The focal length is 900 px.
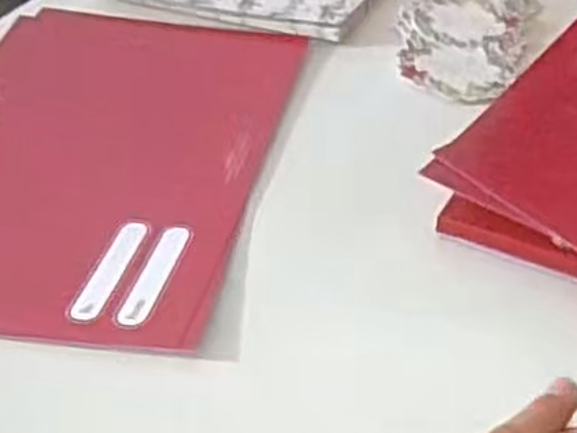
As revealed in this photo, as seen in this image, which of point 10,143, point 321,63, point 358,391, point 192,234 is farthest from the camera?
point 321,63

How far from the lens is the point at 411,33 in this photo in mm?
546

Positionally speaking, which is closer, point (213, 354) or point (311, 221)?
point (213, 354)

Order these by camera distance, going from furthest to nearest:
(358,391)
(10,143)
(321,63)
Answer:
1. (321,63)
2. (10,143)
3. (358,391)

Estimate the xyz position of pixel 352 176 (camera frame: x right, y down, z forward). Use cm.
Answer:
(3.1, -2.0, 43.6)

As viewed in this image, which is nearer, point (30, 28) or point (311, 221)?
point (311, 221)

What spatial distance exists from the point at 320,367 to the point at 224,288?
0.182 feet

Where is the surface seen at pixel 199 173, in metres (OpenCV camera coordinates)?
(-0.044, -0.021, 0.444)

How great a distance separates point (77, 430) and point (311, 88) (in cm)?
23.9

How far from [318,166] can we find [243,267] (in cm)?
8.0

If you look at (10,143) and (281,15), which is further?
(281,15)

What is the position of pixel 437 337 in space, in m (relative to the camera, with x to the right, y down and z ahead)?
(0.060, 0.049, 0.363)

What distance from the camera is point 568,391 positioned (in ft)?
0.99

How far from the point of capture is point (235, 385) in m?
0.34

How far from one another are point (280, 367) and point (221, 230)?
3.20 inches

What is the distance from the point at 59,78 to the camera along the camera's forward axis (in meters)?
0.51

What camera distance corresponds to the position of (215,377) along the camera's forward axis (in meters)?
0.35

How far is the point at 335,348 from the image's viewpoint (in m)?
0.36

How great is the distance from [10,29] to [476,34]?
0.939 feet

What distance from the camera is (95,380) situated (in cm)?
33.9

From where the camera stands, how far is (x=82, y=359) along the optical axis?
0.34 m

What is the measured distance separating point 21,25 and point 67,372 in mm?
291

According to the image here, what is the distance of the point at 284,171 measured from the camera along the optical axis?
0.44 meters
